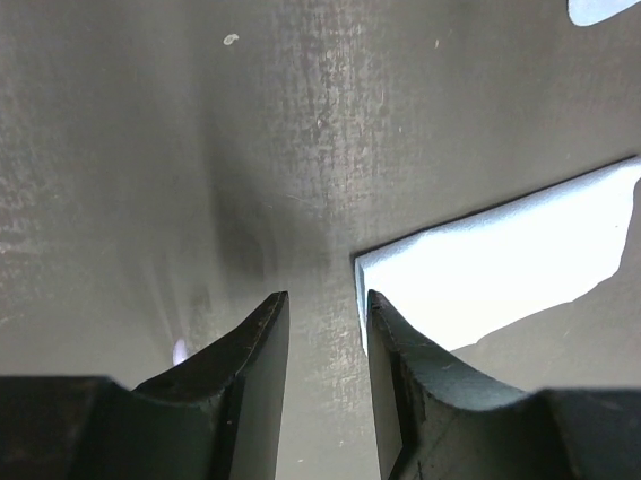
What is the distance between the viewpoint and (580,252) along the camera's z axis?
8.28 inches

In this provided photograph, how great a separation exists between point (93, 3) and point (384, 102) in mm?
83

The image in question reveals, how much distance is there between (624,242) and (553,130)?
92 millimetres

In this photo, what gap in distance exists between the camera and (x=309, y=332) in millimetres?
175

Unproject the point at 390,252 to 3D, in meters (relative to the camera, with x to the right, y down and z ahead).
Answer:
(0.027, 0.005, 0.169)

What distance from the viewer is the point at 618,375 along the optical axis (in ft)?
0.95

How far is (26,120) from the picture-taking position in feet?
0.36

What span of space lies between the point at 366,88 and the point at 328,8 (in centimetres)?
2.6

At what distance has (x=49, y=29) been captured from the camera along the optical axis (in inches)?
4.04

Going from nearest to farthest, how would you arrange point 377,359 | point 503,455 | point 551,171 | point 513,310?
point 503,455, point 377,359, point 551,171, point 513,310

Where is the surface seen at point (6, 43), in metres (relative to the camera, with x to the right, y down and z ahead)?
(-0.072, -0.045, 0.101)

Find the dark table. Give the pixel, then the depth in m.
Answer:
(126, 145), 0.120 m

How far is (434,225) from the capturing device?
17.1cm

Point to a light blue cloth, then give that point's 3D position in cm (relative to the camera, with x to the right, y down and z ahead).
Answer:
[510,258], at (8.4, 0.8, 19.4)

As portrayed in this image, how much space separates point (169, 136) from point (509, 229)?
0.457 ft

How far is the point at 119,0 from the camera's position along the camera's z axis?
0.10 m

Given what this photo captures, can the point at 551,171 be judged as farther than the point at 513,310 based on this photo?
No

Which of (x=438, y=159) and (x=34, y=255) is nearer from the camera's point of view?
(x=34, y=255)

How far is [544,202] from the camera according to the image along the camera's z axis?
18.5 centimetres
